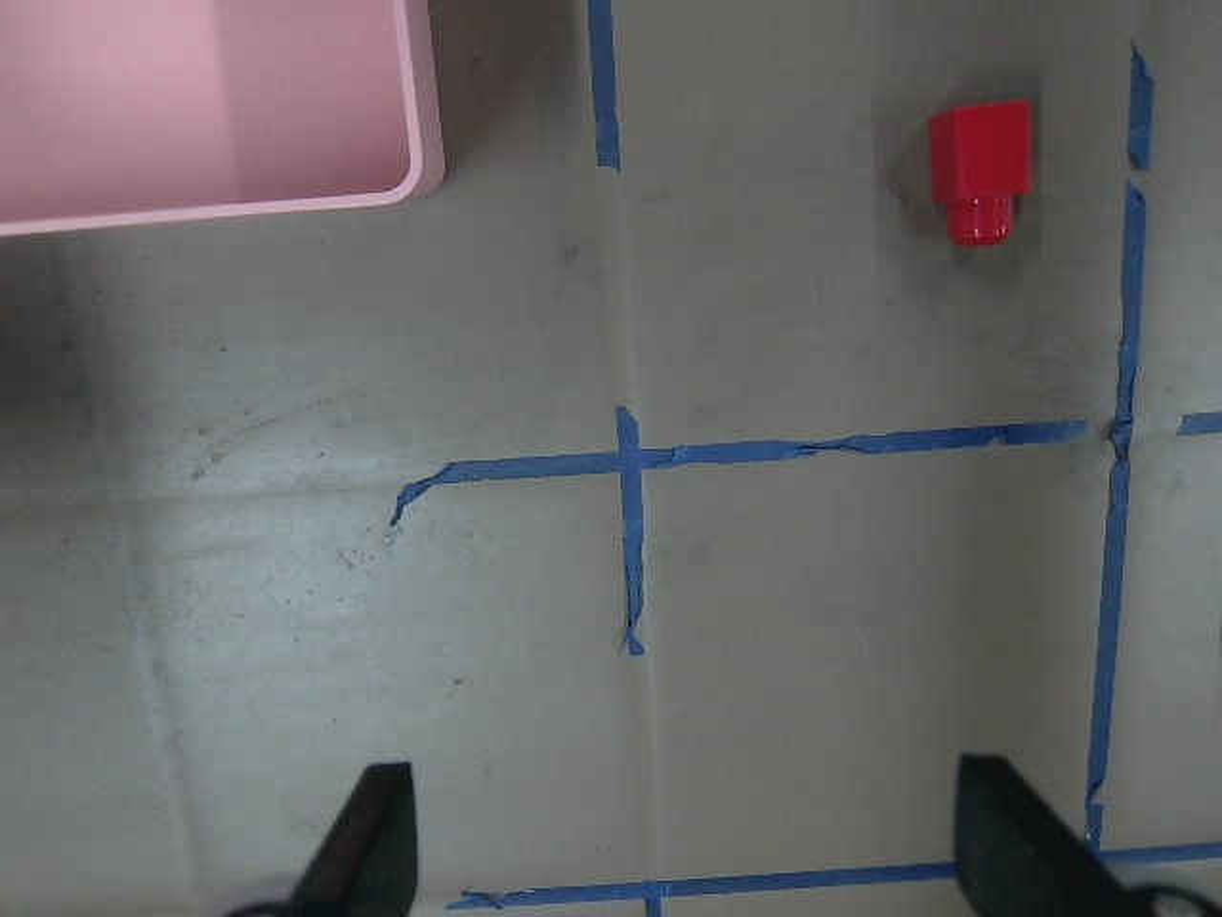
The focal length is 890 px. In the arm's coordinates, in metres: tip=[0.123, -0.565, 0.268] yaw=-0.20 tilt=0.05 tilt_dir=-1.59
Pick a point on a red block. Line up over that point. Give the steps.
Red block: at (980, 155)
Going straight down, the gripper lands at: (635, 486)
Offset right in the image ~ 0.145 m
Offset up in the image ~ 0.144 m
Image right, in the arm's axes = (cos(yaw), sin(yaw)) = (cos(-0.20), sin(-0.20)) = (0.980, -0.199)
Image up, in the arm's axes = (-sin(yaw), cos(yaw)) = (0.199, 0.980)
Move = offset right * image right + offset up * image up = 0.145 * (0.980, -0.199) + 0.144 * (0.199, 0.980) = (0.171, 0.112) m
Goal = tip + move = (0.123, -0.565) + (0.171, 0.112) = (0.294, -0.453) m
Length of the move = sqrt(0.171**2 + 0.112**2) = 0.204 m
Already lined up (within 0.02 m)? 0.204 >= 0.02, so no
